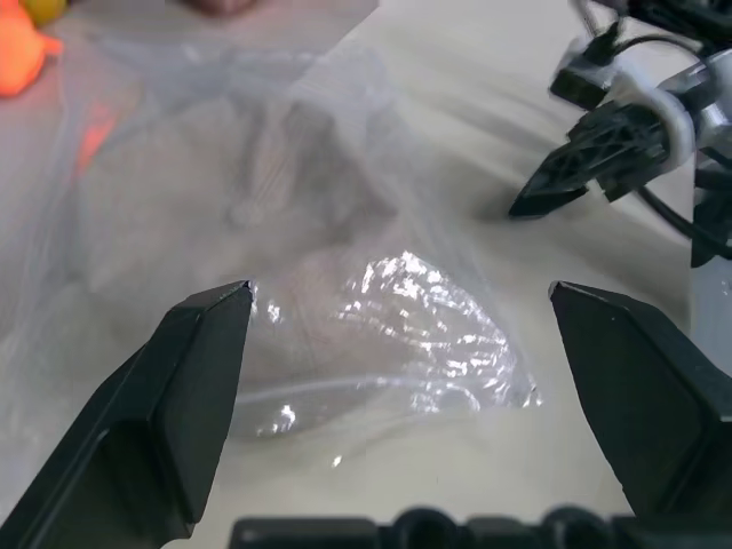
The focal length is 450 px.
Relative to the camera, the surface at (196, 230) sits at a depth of 29.5 cm.
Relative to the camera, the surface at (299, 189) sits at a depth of 32.3 cm.
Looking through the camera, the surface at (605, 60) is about 30.5 cm away.
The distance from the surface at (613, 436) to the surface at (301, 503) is 18.4 cm.
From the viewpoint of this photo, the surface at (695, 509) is 6.1 cm away.
